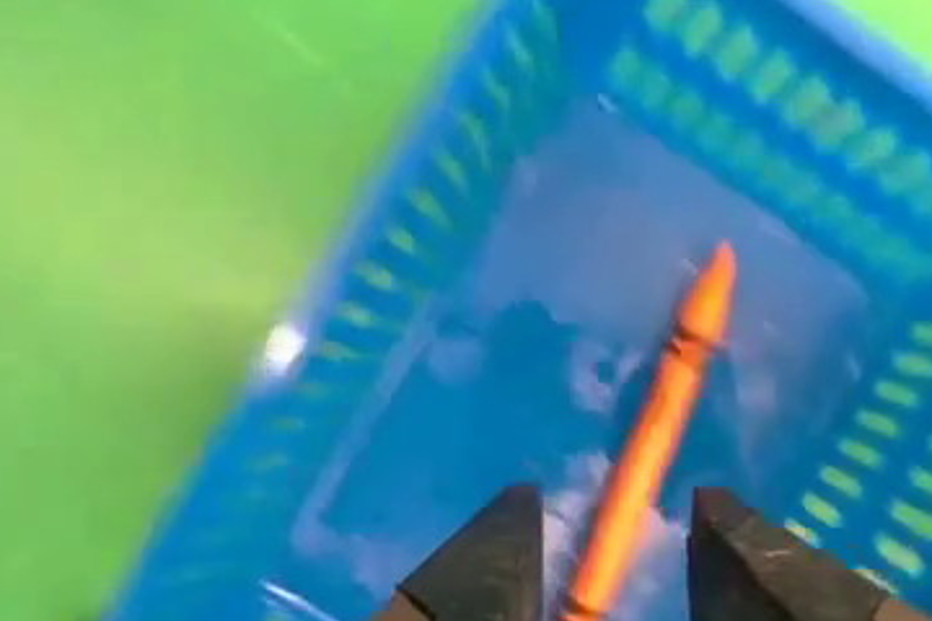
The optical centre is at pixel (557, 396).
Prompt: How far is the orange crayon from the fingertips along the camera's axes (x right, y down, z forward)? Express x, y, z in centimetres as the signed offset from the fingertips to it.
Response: (1.0, -0.8, 6.5)

